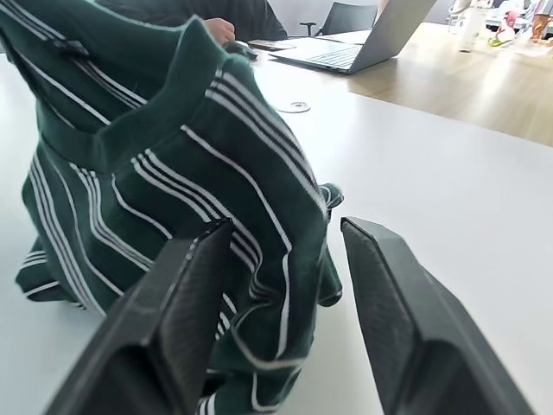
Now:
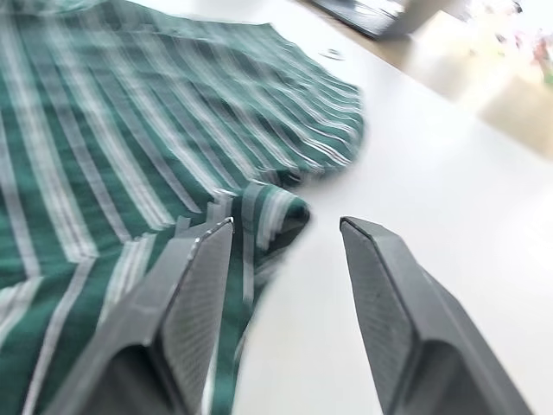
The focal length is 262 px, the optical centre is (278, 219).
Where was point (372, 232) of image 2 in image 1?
on the gripper
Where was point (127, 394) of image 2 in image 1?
on the gripper
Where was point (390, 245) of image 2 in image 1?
on the gripper
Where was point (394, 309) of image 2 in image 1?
on the gripper
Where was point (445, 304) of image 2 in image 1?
on the gripper
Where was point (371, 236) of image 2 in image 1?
on the gripper
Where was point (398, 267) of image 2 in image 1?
on the gripper
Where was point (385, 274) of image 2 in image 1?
on the gripper
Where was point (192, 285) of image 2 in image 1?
on the gripper
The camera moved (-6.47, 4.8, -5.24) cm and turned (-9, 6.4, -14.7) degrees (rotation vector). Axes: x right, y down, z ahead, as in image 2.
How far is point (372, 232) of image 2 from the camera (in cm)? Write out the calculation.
In image 1: it moves with the camera, so can't triangulate
Depth by eye ≈ 7.8 cm
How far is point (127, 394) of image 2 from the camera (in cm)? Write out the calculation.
In image 1: it moves with the camera, so can't triangulate
Depth by eye ≈ 5.0 cm
